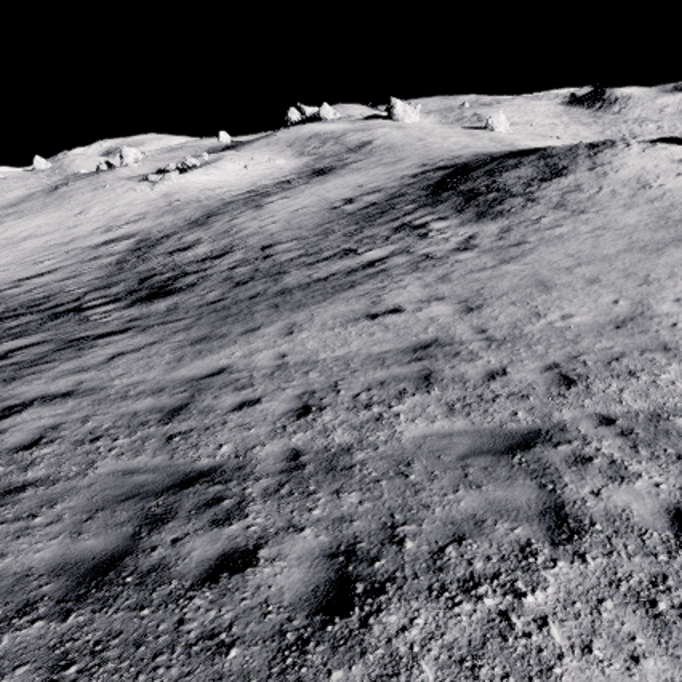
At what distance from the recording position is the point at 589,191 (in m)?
21.3

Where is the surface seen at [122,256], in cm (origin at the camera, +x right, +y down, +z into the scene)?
(-1104, -414, 2557)

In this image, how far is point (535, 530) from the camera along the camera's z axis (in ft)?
14.8

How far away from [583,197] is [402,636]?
20627 mm

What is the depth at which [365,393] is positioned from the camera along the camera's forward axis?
827 centimetres

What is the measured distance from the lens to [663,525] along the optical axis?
4.62m

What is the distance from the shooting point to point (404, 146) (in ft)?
165

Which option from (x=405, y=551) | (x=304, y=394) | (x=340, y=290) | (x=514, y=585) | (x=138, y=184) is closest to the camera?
(x=514, y=585)

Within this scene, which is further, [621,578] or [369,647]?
[621,578]

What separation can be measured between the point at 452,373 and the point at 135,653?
6690mm

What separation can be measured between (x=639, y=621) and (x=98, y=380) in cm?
958

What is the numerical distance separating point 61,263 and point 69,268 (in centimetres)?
174

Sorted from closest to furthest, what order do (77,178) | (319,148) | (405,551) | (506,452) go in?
(405,551), (506,452), (77,178), (319,148)

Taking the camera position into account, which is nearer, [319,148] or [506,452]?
[506,452]

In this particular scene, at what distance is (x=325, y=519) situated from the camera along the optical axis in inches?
190

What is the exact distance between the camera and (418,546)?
4.31m

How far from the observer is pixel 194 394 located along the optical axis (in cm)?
878

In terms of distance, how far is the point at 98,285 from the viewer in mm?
20491

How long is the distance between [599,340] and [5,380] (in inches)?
471

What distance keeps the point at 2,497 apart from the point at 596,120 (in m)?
96.3

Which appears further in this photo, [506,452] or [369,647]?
[506,452]

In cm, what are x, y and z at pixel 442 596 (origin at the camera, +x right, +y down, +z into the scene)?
(75, 190, 367)

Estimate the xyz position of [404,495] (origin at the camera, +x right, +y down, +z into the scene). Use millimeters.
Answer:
(644, 1617, 5230)
